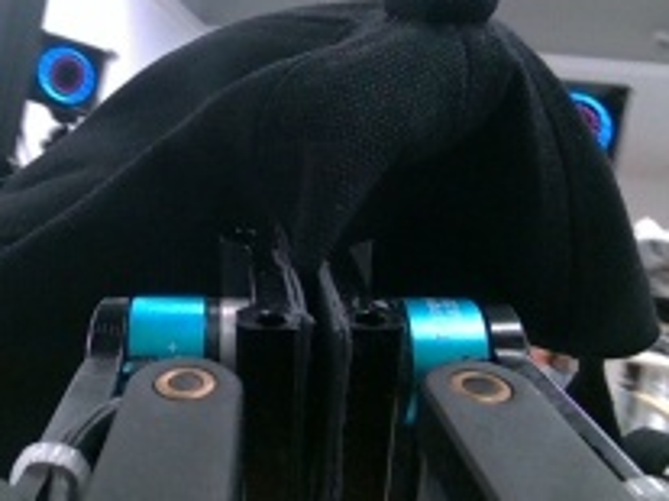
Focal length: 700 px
Given the cap seen at <182, 227> and the surface at <593, 24>, the farther one from the lens is the surface at <593, 24>.
From the camera's viewpoint, the closer of the surface at <163, 441> and the surface at <628, 21> is the surface at <163, 441>.
In camera coordinates, the surface at <344, 202> has a depth of 91 mm.
Seen from the camera, the surface at <286, 347> lies at a depth of 83 mm.
Looking through the camera, the surface at <33, 363> is about 102 mm away.
Seen from the camera, the surface at <269, 450> lies at a depth of 86 mm.
The estimated distance from the cap seen at <182, 227> to the surface at <286, 347> is 26 mm.
